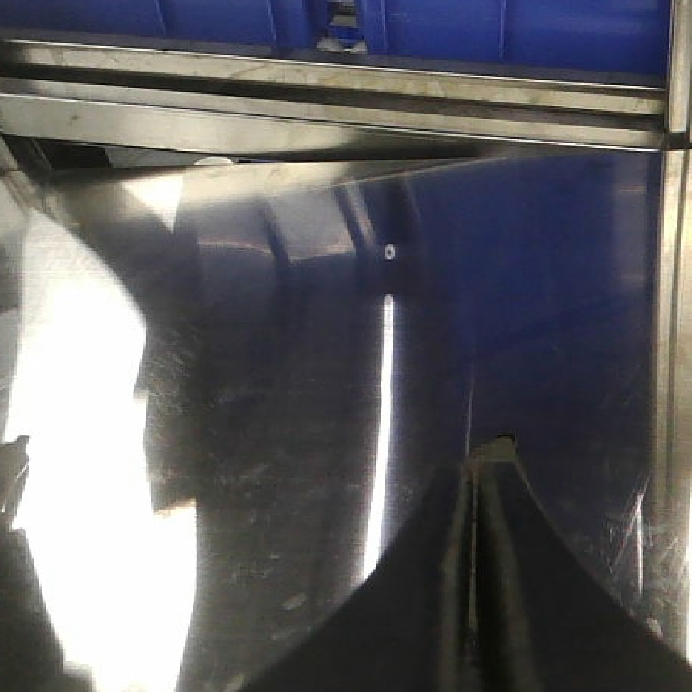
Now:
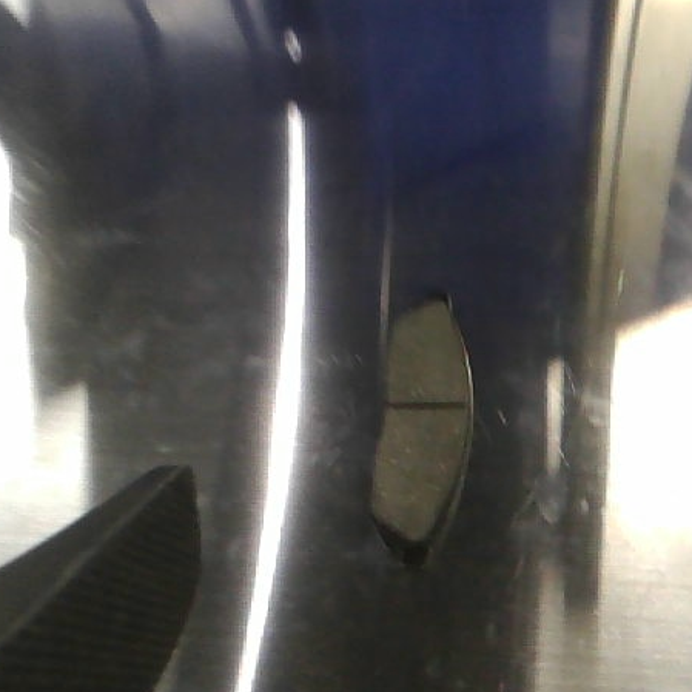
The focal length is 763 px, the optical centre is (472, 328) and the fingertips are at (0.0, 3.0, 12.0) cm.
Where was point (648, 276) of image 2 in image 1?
out of view
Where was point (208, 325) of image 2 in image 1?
[316, 459]
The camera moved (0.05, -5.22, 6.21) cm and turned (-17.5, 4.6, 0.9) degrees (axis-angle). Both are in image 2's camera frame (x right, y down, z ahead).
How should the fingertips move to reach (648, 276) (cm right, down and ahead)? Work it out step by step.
In image 1: out of view, so can't triangulate
Depth by eye ≈ 34.6 cm
Right of the camera = (x - centre x) * depth / focal length = (648 - 472) * 34.6 / 763 = 8.0 cm
Down from the camera = (y - centre y) * depth / focal length = (276 - 328) * 34.6 / 763 = -2.4 cm
From the fingertips = (right, down, depth) - fingertips = (8.0, -2.4, 34.6) - (0.0, 3.0, 12.0) = (8.0, -5.4, 22.6) cm
Would the fingertips close on that exact spot? no
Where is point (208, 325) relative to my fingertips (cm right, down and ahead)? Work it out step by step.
In image 1: (316, 459)
Lens distortion: small
With the camera's turn undone = (316, 459) rotated by (17.5, -4.6, -0.9) degrees = (252, 227)
Parallax in y = 227 - 325 = -98 px
Pixels from centre = 227 - 328 = -101 px
Depth = (focal length * move down - pixels from centre * move ahead) / parallax = (763 * (-5.22) - (-101) * 6.21) / (-98) = (-3982.86 - (-627.21)) / (-98) = -3355.65 / (-98) = 34.2 cm
Right of the camera = (x - centre x) * depth / focal length = (208 - 472) * 34.2 / 763 = -11.8 cm
Down from the camera = (y - centre y) * depth / focal length = (325 - 328) * 34.2 / 763 = -0.1 cm
From the fingertips = (right, down, depth) - fingertips = (-11.8, -0.1, 34.2) - (0.0, 3.0, 12.0) = (-11.8, -3.1, 22.2) cm
Would the fingertips close on that exact spot? no
